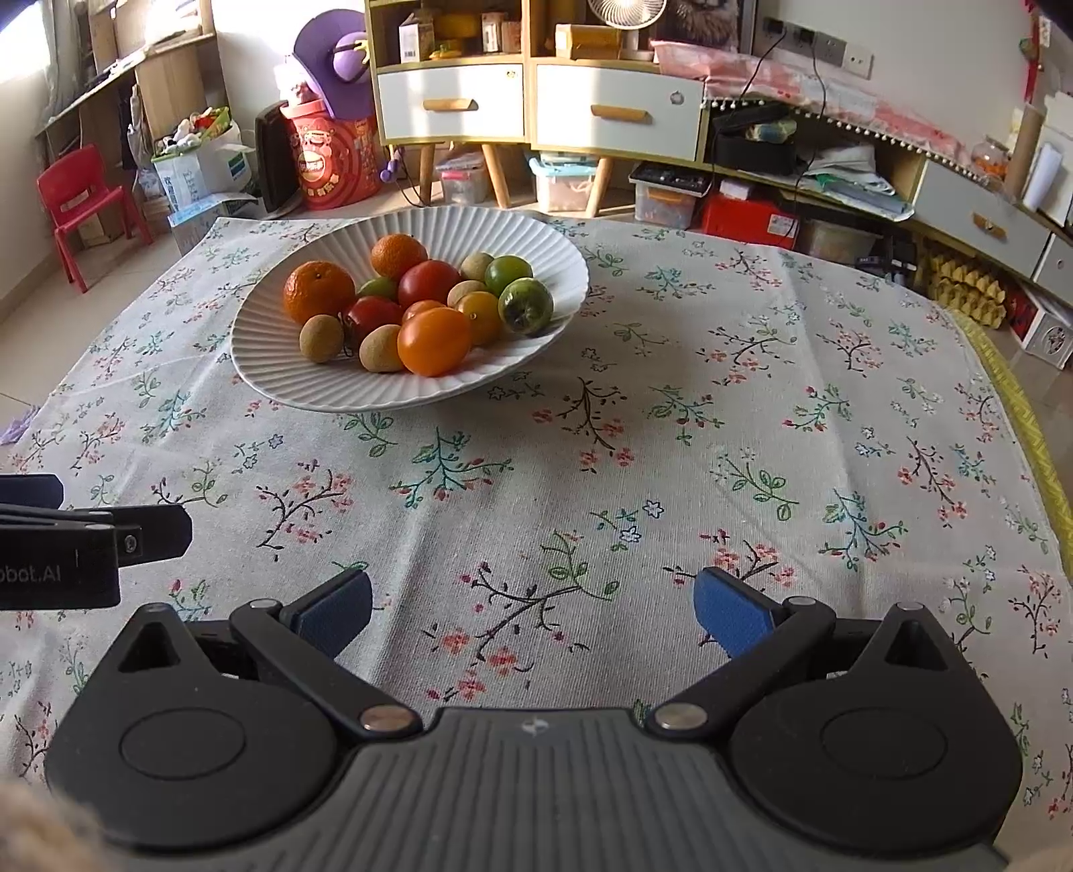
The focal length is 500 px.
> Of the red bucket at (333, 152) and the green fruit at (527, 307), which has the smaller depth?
the green fruit
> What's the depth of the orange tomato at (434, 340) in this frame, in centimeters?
Estimated at 22.3 cm.
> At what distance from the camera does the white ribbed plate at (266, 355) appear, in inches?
9.5 in from the camera.
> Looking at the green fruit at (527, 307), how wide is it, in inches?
Something like 1.0 in.
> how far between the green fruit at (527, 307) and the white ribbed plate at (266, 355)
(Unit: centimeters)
It comes to 14.3 cm.
